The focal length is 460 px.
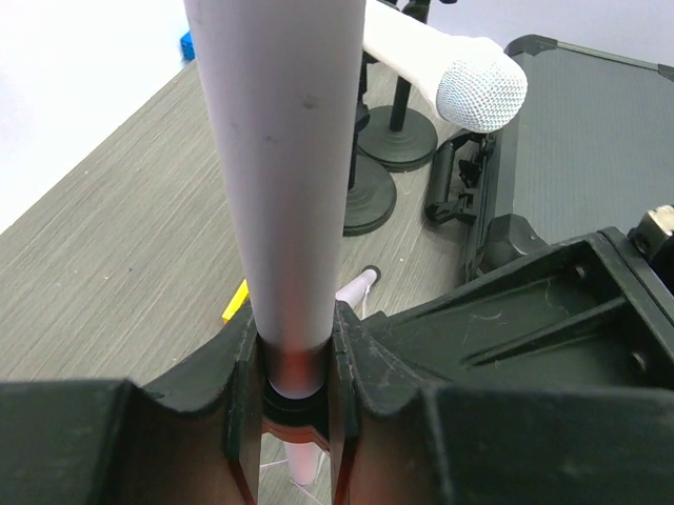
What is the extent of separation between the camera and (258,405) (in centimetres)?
11.7

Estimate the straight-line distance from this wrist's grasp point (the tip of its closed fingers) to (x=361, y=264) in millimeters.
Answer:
341

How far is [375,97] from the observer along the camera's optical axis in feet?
2.104

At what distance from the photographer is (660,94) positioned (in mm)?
506

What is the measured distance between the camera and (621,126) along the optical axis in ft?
1.538

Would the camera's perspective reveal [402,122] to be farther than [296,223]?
Yes

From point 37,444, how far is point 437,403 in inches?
1.23

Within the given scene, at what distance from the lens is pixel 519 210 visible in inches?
15.48

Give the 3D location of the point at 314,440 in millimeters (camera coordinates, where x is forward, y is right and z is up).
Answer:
(140, -7, -58)

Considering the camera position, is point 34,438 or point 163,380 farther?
point 163,380

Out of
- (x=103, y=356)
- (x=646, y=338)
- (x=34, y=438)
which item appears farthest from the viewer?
(x=103, y=356)

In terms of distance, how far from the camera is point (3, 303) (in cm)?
43.6

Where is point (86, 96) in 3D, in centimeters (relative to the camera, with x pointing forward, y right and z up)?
(55.1, -31.8, 19.9)

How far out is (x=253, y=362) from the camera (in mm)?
104

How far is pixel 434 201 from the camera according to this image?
51.7 cm

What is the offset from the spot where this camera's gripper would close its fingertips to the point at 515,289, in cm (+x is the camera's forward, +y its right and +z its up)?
(0.3, 7.2, 0.7)

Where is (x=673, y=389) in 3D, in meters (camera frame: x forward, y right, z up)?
(0.119, 0.084, -0.034)

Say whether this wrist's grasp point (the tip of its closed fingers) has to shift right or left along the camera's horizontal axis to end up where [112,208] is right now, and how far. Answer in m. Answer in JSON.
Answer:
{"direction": "left", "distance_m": 0.247}

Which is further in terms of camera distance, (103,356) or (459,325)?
(103,356)

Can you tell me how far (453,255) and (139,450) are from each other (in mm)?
481

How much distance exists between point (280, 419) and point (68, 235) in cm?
45.9

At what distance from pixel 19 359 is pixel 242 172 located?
0.462m

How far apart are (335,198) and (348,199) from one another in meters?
0.447

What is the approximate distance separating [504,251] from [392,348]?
0.833ft

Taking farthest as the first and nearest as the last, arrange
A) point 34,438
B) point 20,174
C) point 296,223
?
point 20,174 > point 296,223 > point 34,438

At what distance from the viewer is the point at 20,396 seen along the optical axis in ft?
0.105

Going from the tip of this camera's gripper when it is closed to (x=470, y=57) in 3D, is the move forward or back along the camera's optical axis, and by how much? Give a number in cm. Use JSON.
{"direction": "forward", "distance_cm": 10.3}
